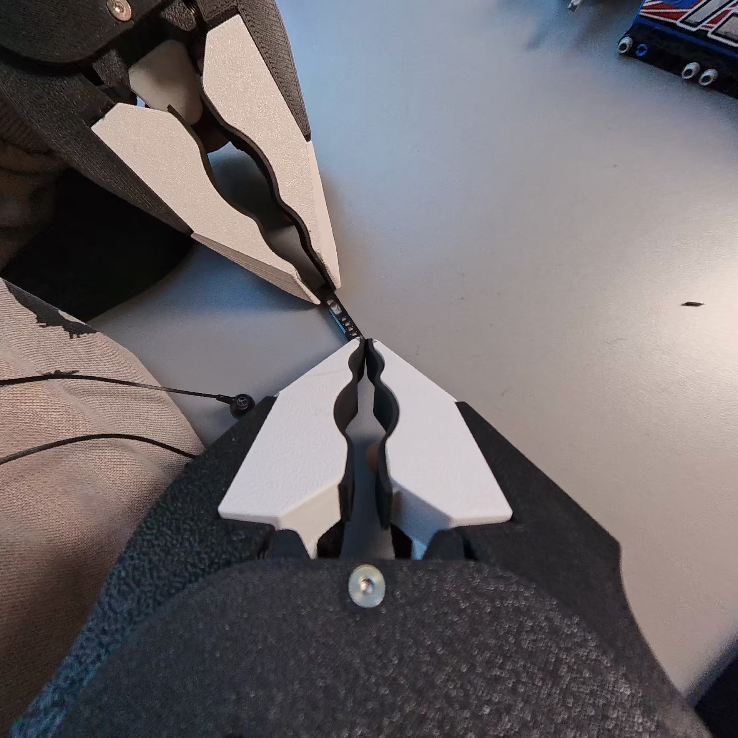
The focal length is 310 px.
1. Which is the far one, pixel x=581, y=163 or pixel x=205, y=212?
Pixel x=581, y=163
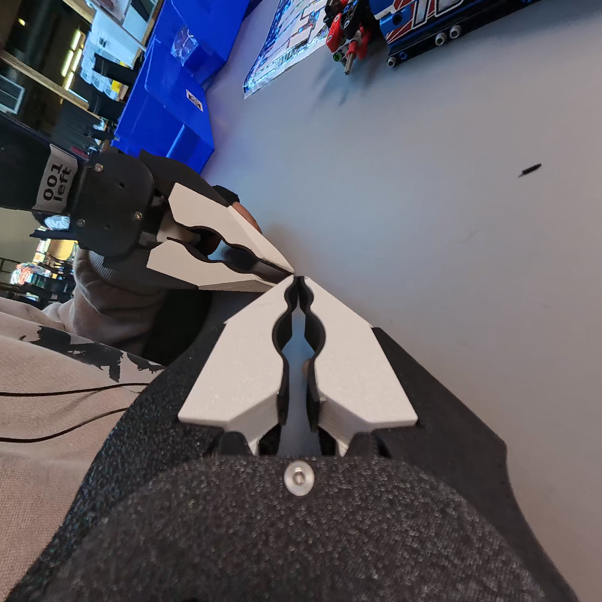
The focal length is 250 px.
2. Which is the far one, pixel x=124, y=129 or pixel x=162, y=394?
Pixel x=124, y=129
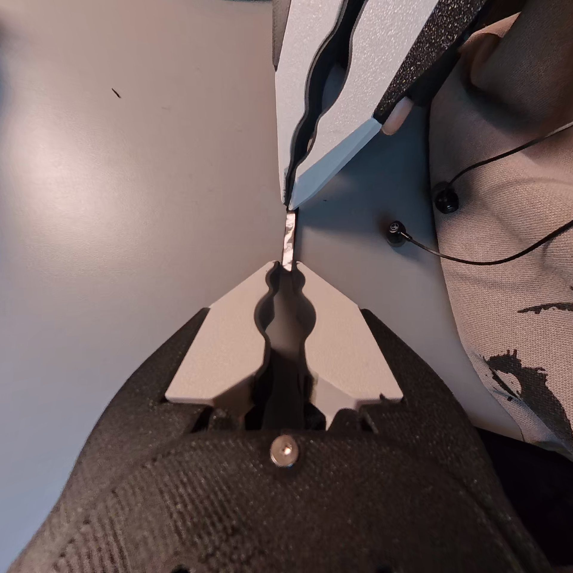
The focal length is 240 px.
3. Which is the far one, pixel x=210, y=66 or pixel x=454, y=268?
Pixel x=210, y=66
